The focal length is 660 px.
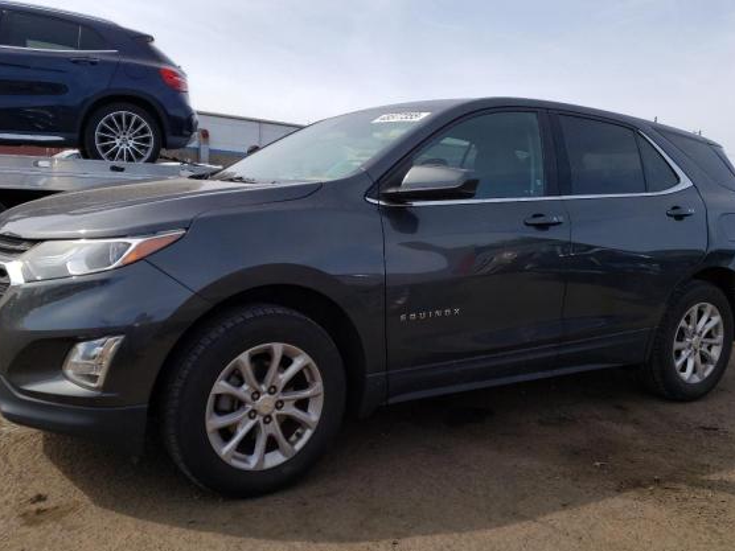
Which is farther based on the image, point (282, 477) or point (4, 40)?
point (4, 40)

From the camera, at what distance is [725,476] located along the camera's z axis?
3.21m

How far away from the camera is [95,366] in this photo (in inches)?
91.3

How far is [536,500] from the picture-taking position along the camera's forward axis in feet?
9.25

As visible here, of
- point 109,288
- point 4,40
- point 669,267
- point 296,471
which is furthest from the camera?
point 4,40

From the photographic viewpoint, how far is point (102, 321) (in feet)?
7.51

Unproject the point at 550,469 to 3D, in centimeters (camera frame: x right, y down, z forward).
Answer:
(86, 91, 313)

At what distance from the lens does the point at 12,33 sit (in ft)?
19.1

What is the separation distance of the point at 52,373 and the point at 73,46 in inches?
186

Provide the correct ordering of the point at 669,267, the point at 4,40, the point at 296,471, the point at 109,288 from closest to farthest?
1. the point at 109,288
2. the point at 296,471
3. the point at 669,267
4. the point at 4,40

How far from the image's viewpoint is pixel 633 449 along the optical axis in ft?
11.3

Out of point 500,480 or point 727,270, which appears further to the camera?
point 727,270

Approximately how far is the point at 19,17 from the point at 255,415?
5.12 metres

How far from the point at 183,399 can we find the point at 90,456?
823mm

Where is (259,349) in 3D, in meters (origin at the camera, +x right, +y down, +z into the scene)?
(-0.42, 0.29, 2.58)

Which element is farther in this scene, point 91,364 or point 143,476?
point 143,476

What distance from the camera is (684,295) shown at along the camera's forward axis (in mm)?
4127

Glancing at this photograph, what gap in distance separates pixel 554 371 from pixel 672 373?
105 cm

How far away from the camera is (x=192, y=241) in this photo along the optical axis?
245cm

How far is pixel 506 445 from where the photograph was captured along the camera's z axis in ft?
11.1

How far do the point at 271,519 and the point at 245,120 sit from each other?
60.2 feet

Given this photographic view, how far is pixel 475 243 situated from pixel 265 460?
53.6 inches

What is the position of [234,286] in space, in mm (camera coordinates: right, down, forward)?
(-508, 40, 2495)
